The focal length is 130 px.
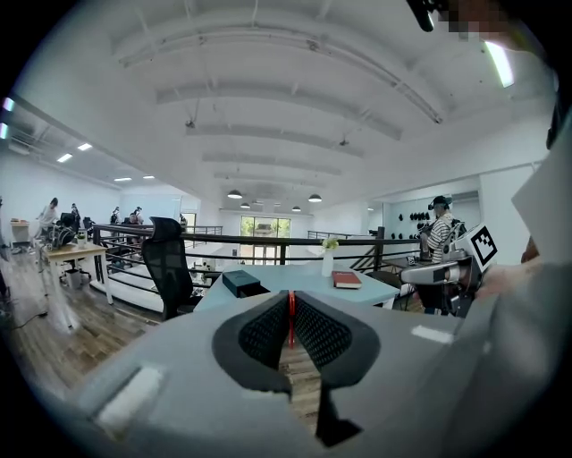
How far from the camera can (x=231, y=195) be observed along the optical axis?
14.576 ft

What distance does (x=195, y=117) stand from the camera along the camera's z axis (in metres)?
1.87

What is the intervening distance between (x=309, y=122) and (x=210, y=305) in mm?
3902

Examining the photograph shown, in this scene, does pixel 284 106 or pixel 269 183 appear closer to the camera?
pixel 284 106

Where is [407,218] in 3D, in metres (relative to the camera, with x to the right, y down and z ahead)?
(4.542, -0.296, 4.165)

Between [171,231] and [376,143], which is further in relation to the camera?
[376,143]

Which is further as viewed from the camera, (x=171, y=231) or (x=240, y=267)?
(x=240, y=267)

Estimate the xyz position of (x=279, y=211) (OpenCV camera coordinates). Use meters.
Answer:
(-0.436, -0.770, 6.887)

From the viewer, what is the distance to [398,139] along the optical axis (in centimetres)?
256.5

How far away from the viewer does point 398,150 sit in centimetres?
296.6

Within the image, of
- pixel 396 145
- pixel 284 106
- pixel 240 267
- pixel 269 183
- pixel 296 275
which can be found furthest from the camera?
pixel 269 183

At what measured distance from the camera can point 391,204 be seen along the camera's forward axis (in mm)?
4856

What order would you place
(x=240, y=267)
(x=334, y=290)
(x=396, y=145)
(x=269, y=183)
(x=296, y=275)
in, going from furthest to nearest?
(x=269, y=183)
(x=396, y=145)
(x=240, y=267)
(x=296, y=275)
(x=334, y=290)

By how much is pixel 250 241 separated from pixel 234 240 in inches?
6.68

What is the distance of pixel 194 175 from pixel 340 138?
4975 mm

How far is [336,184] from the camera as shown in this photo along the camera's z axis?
5.83m

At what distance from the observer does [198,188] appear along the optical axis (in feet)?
14.98

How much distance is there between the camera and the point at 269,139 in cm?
368.0

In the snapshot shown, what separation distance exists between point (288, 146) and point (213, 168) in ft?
10.83

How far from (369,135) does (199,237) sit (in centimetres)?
433.9

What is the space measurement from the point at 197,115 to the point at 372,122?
4.16 meters

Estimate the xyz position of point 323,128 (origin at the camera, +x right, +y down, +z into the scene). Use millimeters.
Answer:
(953, -2590, 3044)

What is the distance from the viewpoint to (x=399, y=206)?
14.745ft
